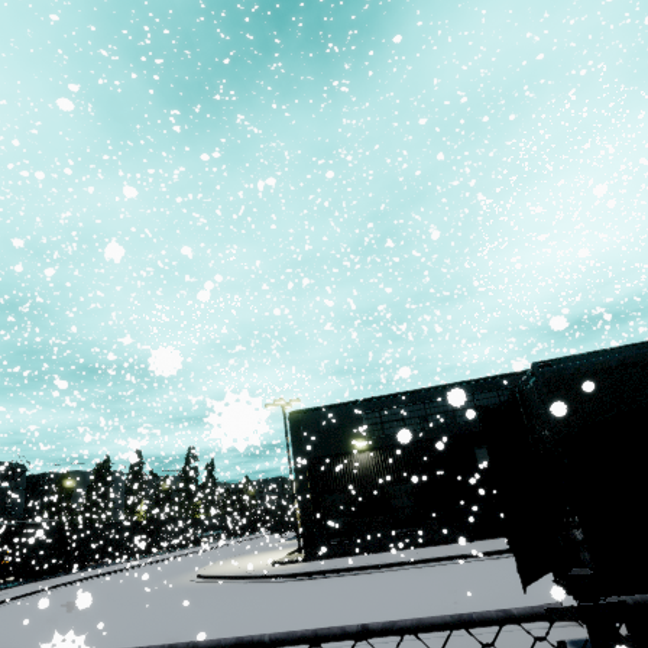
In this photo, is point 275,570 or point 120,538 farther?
point 120,538

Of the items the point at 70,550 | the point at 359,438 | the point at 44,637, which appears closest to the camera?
the point at 44,637

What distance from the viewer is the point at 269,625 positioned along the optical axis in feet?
37.9

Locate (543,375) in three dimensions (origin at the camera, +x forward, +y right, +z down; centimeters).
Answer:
(572, 269, 68)

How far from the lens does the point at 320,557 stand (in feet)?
76.2

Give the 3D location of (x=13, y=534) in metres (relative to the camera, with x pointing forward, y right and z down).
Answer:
(39.81, -27.84, 19.23)

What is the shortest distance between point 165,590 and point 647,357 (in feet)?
78.0

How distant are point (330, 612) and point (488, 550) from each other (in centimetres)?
884

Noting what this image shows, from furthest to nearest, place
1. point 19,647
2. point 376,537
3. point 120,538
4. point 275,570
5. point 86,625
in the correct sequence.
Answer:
1. point 120,538
2. point 376,537
3. point 275,570
4. point 86,625
5. point 19,647

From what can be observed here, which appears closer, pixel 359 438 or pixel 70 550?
pixel 359 438

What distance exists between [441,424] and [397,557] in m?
7.46

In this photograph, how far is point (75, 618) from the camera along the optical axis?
17.1 meters

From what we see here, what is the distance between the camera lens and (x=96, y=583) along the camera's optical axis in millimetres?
30918

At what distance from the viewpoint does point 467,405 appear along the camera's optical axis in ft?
81.5

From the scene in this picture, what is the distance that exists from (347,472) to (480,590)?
12.6 meters

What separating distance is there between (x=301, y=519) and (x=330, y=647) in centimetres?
1663

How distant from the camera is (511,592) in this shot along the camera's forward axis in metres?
11.7

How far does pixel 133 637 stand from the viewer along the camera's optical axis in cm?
1232

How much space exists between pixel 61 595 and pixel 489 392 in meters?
28.0

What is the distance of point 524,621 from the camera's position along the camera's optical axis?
1.26m

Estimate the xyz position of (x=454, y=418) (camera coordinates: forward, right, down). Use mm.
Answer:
(24710, 7010, 5303)

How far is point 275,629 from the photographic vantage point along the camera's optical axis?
11.0 meters

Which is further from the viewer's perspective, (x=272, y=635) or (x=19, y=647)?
(x=19, y=647)
